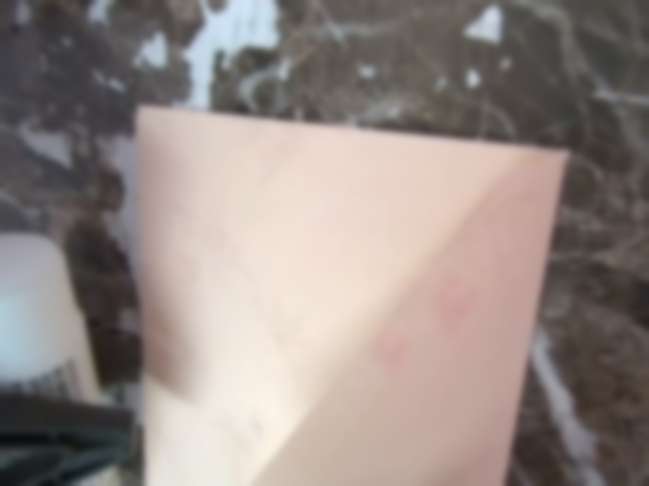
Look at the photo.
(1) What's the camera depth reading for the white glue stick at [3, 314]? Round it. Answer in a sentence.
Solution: The white glue stick at [3, 314] lies at roughly 4 inches from the camera.
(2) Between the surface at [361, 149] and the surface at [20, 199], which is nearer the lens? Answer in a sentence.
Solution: Between the surface at [20, 199] and the surface at [361, 149], the one closer to the camera is the surface at [361, 149].
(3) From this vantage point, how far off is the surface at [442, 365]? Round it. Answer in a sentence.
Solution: From the viewpoint of this photo, the surface at [442, 365] is 4 inches away.
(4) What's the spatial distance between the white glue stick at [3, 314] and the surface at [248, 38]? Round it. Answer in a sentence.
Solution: As the crow flies, the white glue stick at [3, 314] to the surface at [248, 38] is 3 inches.
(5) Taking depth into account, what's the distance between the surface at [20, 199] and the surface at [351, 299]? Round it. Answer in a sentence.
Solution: The actual distance between the surface at [20, 199] and the surface at [351, 299] is close to 5 inches.
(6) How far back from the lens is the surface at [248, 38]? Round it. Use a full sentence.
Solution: The camera's distance to the surface at [248, 38] comes out to 4 inches.
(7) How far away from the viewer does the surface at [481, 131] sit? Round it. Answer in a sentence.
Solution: The surface at [481, 131] lies at roughly 3 inches from the camera.
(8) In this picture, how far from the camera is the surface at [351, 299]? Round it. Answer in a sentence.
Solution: Looking through the camera, the surface at [351, 299] is about 4 inches away.
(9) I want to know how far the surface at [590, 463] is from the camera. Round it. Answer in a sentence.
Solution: The photo places the surface at [590, 463] at a depth of 3 inches.
